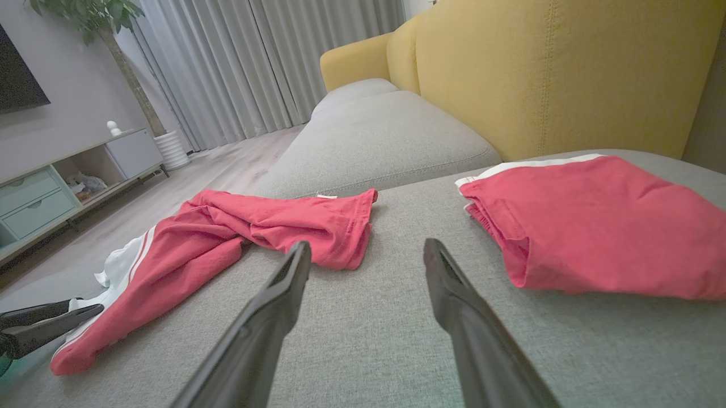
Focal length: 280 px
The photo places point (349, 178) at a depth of 0.571 metres.
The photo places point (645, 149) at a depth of 0.475 metres.
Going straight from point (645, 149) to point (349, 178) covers 0.538 metres.
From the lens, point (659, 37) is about 0.386 metres away.
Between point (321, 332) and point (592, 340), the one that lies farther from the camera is point (321, 332).
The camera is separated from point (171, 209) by 1.819 metres.
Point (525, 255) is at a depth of 0.175 metres.
